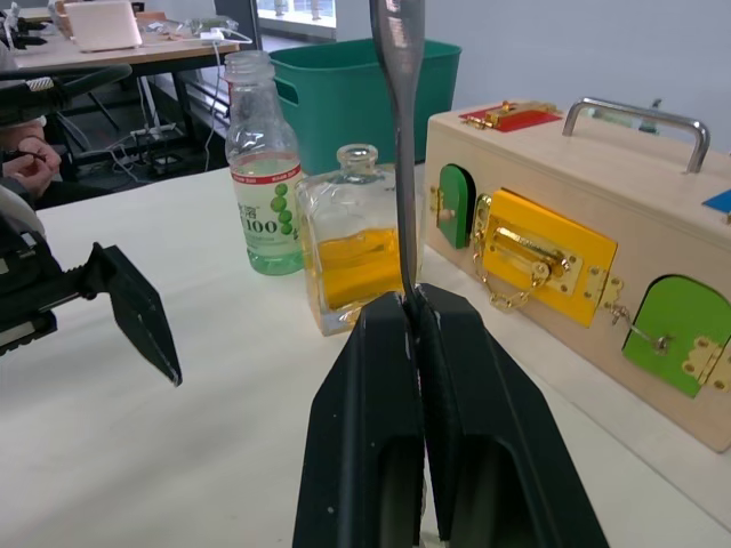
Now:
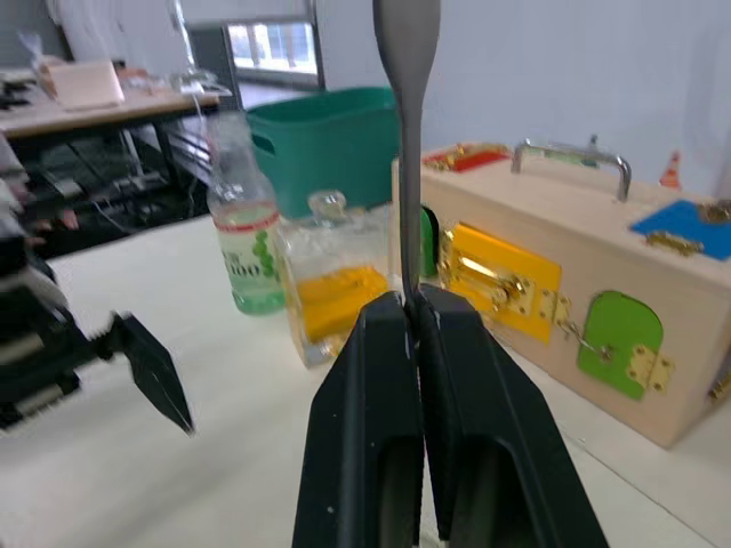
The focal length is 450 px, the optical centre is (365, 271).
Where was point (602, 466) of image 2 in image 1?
[644, 465]
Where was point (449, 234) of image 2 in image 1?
[487, 200]
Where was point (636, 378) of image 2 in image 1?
[693, 373]
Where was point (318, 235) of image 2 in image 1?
[344, 192]
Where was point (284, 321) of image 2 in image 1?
[302, 283]
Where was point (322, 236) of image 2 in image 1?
[349, 194]
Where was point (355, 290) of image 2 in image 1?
[380, 255]
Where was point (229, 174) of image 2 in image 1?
[249, 119]
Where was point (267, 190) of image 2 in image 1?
[290, 140]
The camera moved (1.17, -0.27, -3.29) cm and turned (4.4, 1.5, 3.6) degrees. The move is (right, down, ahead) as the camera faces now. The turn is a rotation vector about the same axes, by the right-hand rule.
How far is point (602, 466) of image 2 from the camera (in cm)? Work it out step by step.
In image 1: (644, 465)
Lens distortion: small
Corrected for the turn = (644, 465) rotated by (-4.4, -1.5, -3.6) degrees = (650, 486)
Shift in x = 650 − 602 = 48 px
Pixels from centre = 650 − 365 = 285 px
Depth = (focal length × move right − pixels from centre × move ahead) / shift = (450 × 1.17 − 285 × (-3.29)) / 48 = (526.5 − (-937.65)) / 48 = 1464.15 / 48 = 30.5 cm
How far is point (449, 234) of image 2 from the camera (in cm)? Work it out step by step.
In image 1: (487, 200)
Lens distortion: small
Corrected for the turn = (487, 200) rotated by (-4.4, -1.5, -3.6) degrees = (470, 228)
Shift in x = 470 − 449 = 21 px
Pixels from centre = 470 − 365 = 105 px
Depth = (focal length × move right − pixels from centre × move ahead) / shift = (450 × 1.17 − 105 × (-3.29)) / 21 = (526.5 − (-345.45)) / 21 = 871.95 / 21 = 41.5 cm
